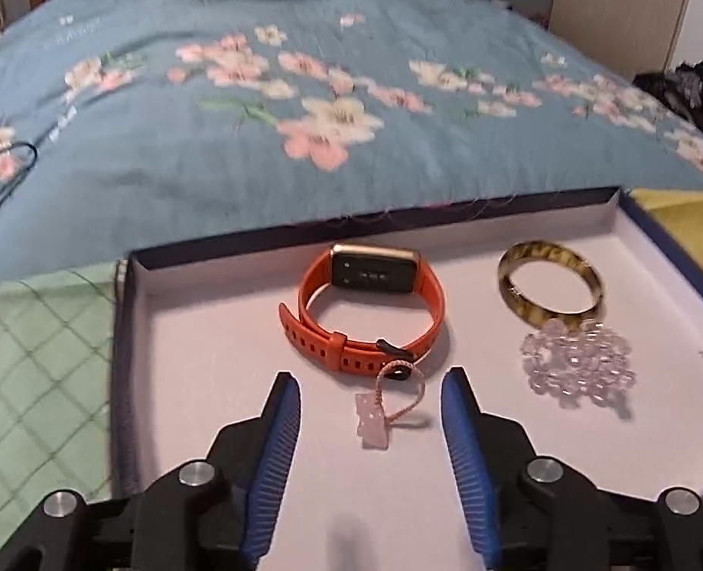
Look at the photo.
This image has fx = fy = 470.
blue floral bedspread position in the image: (250, 77)
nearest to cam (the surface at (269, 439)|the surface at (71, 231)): the surface at (269, 439)
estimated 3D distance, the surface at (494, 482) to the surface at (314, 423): 11.4 cm
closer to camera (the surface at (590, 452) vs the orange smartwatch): the surface at (590, 452)
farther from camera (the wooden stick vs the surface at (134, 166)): no wooden stick in this image
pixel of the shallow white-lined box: (181, 352)
